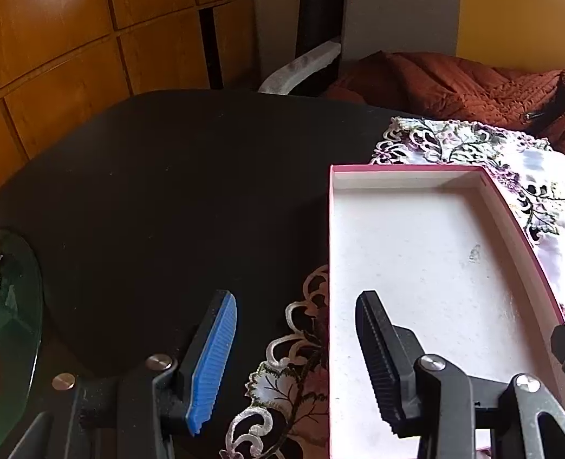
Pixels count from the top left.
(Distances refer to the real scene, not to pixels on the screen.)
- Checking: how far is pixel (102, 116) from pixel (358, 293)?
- 71.6 centimeters
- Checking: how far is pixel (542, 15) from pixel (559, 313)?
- 96.7 centimeters
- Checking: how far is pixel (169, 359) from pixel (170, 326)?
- 21.0 centimeters
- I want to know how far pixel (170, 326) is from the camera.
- 27.1 centimeters
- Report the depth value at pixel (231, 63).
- 123.6 centimeters
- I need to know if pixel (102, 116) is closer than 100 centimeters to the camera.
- yes
